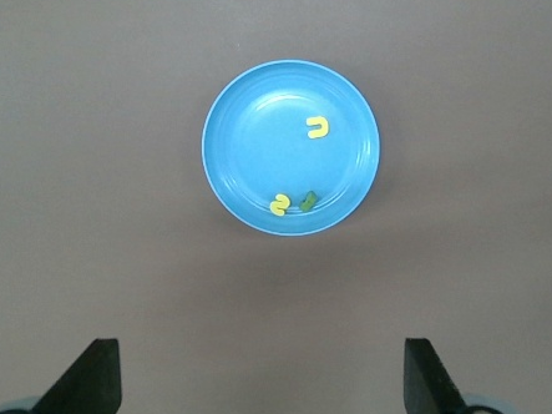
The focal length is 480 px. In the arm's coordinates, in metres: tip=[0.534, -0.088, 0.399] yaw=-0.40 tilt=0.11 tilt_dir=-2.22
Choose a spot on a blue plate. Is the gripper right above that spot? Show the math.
Blue plate: at (292, 130)
Going straight down, the gripper lands at: (294, 154)
Error right in the picture ≈ -0.002 m
Error up in the picture ≈ 0.028 m
Picture right, in the arm's axes = (cos(yaw), sin(yaw)) = (cos(-0.40), sin(-0.40)) = (0.921, -0.389)
Picture up, in the arm's axes = (-sin(yaw), cos(yaw)) = (0.389, 0.921)
Move = error right × picture right + error up × picture up = -0.002 × (0.921, -0.389) + 0.028 × (0.389, 0.921) = (0.009, 0.027) m
New position = tip + move = (0.534, -0.088) + (0.009, 0.027) = (0.543, -0.061) m
Length of the move = √(0.009² + 0.027²) = 0.028 m
Lined up (within 0.02 m)? 0.028 ≥ 0.02, so no
